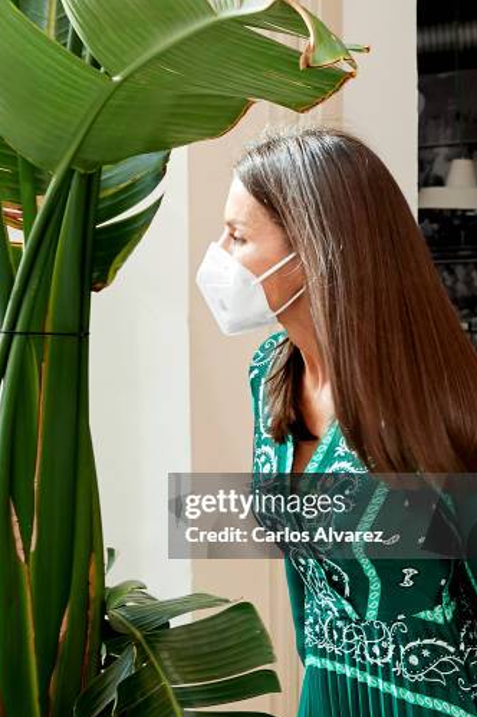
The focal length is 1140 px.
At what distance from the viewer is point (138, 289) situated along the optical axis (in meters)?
2.20

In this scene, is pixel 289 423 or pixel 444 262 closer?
pixel 289 423

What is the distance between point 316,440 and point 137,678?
368mm

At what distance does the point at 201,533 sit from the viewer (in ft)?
7.31

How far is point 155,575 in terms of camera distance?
2230 millimetres

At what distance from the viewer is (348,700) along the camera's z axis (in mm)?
1295

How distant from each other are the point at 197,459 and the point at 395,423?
3.10 feet

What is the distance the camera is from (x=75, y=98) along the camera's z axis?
1146 mm

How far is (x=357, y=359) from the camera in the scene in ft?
4.02

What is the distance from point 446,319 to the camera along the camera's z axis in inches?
49.9

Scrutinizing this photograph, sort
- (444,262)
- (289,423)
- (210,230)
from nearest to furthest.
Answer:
(289,423)
(210,230)
(444,262)

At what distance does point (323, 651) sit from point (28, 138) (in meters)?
0.67

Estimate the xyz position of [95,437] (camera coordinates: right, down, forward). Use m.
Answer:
(-0.29, 0.16, 2.29)

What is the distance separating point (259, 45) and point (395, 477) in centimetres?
48

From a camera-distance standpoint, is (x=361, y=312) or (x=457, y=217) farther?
(x=457, y=217)

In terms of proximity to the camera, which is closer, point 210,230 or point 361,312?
point 361,312

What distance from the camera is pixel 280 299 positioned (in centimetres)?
136

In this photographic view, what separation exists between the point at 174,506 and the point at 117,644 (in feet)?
2.30

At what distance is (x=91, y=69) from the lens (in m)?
1.13

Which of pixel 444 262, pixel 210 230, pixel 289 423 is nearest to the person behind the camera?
pixel 289 423

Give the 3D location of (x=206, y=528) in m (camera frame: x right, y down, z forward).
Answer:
(-0.06, 0.33, 2.24)

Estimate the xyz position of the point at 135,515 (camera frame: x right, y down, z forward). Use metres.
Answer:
(-0.21, 0.31, 2.26)

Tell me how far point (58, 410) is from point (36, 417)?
0.09 ft
